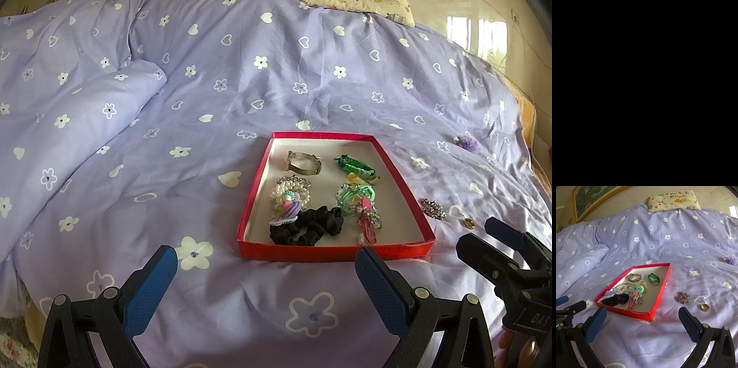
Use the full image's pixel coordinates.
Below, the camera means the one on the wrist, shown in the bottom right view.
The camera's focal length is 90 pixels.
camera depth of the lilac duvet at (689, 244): 507 mm.
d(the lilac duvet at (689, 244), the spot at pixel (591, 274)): 727 mm.
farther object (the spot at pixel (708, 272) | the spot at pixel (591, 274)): The spot at pixel (591, 274).
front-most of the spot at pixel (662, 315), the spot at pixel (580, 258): The spot at pixel (662, 315).
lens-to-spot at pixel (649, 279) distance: 332 mm.
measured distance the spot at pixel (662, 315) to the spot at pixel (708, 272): 255 mm.
